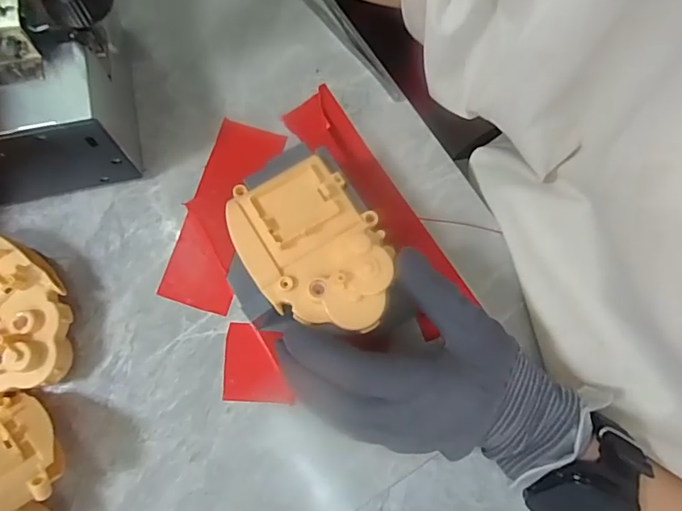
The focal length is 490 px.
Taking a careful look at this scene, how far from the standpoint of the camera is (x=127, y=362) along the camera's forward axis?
30.1 cm

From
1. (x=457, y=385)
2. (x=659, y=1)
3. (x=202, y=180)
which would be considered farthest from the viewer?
(x=202, y=180)

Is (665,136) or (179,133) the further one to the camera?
(179,133)

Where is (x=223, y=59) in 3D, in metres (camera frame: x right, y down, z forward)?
(-0.087, -0.145, 0.357)

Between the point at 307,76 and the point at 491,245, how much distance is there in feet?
0.58

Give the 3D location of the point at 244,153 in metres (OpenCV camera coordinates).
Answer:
(-0.067, -0.071, 0.338)

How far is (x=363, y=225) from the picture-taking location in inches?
10.64

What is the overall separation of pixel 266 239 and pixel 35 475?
0.16 m

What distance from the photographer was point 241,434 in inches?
11.49

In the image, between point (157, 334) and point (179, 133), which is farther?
point (179, 133)

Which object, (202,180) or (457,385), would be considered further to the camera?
(202,180)

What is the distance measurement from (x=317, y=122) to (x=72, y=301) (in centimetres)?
20.1

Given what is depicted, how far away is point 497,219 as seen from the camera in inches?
13.23

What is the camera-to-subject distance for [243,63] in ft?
1.17

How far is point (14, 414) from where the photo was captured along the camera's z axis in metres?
0.26

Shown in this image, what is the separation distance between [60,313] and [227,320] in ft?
0.31

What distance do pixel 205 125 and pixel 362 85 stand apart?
0.12m

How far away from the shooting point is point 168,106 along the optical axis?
34.4cm

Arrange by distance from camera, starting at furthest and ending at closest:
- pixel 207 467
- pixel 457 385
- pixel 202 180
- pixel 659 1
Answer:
pixel 202 180, pixel 207 467, pixel 457 385, pixel 659 1

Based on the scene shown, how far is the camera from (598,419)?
258 mm

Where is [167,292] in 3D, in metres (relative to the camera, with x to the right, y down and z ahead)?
(-0.112, 0.024, 0.313)

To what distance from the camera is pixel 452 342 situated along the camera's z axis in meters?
0.25

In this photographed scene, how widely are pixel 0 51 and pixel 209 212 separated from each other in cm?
13.9
